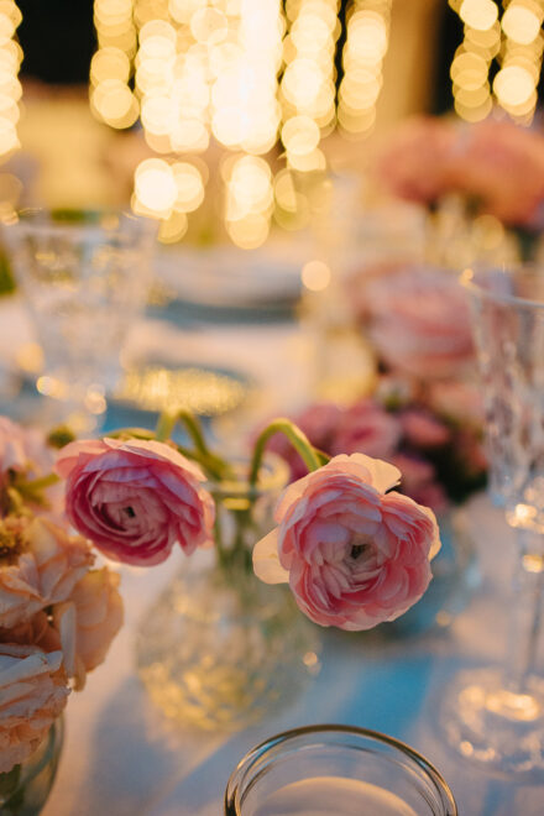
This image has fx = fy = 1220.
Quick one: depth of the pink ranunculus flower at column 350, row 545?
40.2 centimeters
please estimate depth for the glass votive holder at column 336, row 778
45.5 centimeters
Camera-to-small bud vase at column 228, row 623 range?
56.2 centimeters
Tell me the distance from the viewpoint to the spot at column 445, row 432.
65.3 centimeters
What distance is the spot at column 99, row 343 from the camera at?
71.3 centimeters
